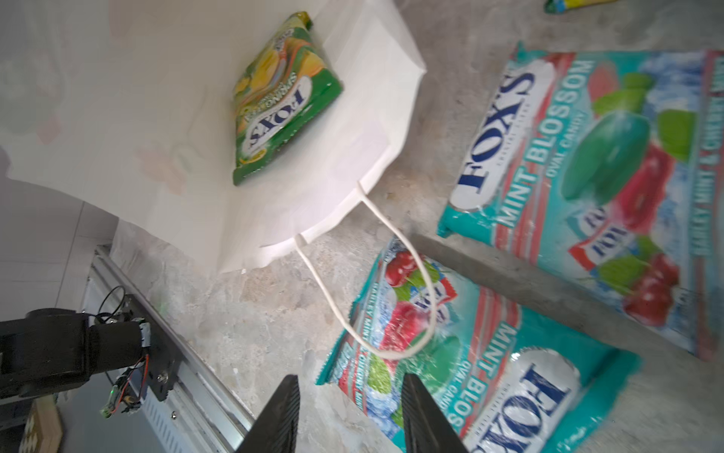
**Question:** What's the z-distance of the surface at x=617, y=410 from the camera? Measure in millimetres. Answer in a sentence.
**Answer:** The surface at x=617, y=410 has a depth from the camera of 143 millimetres.

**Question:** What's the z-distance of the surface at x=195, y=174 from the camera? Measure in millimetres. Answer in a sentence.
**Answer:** The surface at x=195, y=174 has a depth from the camera of 217 millimetres.

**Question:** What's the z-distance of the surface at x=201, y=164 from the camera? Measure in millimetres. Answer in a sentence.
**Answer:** The surface at x=201, y=164 has a depth from the camera of 231 millimetres.

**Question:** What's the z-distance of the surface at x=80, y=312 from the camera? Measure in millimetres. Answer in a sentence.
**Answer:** The surface at x=80, y=312 has a depth from the camera of 571 millimetres.

